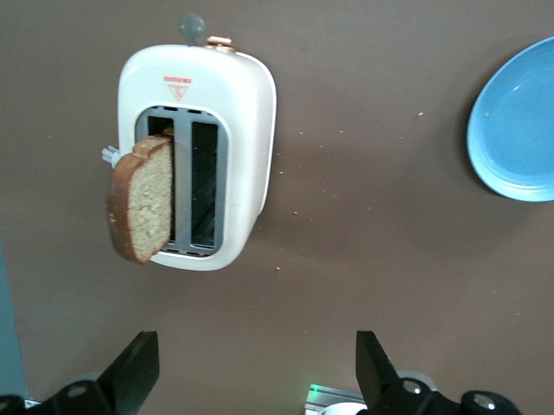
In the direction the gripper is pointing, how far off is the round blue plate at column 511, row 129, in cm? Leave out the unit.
27.2
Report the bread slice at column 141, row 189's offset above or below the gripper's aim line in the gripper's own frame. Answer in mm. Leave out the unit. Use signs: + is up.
70
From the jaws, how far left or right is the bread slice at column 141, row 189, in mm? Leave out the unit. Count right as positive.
-105
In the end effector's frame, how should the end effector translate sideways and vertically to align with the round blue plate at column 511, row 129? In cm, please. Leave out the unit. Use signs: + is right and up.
[30.3, 14.3]
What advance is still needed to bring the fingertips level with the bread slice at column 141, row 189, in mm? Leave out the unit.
121
